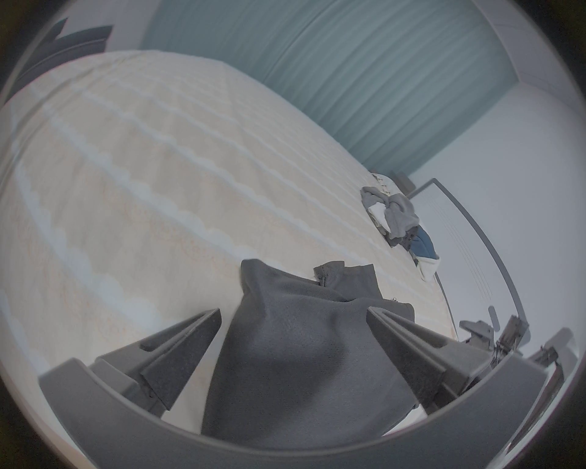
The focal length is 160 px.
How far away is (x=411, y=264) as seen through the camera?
0.529m

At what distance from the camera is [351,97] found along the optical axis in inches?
40.66

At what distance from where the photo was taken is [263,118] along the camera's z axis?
1.204 ft

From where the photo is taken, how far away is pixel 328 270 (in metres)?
0.170

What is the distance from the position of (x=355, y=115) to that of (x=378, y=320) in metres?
1.622

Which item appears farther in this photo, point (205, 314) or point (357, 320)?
point (357, 320)

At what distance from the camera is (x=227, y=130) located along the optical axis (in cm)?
22.6

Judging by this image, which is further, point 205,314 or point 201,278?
point 201,278

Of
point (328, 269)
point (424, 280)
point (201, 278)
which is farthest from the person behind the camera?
point (424, 280)

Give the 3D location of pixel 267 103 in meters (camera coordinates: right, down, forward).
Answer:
(-0.097, -0.523, 0.514)

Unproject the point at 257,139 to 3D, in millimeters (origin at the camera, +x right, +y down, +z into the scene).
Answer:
(-66, -183, 272)

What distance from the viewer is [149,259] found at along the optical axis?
0.282ft

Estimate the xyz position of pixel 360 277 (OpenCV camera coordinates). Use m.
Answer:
(0.103, 0.064, 0.222)

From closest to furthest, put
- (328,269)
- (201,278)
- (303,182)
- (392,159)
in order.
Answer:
(201,278), (328,269), (303,182), (392,159)

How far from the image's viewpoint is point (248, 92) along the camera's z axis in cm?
45.9

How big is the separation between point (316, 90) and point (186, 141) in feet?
4.741

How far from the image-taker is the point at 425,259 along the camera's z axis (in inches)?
21.23

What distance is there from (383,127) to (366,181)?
3.032 ft

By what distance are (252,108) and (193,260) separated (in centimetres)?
45.4

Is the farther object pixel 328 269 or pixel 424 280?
pixel 424 280

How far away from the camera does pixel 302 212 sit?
22.9 cm

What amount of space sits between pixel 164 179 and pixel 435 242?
1435mm

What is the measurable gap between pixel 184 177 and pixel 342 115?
5.036ft
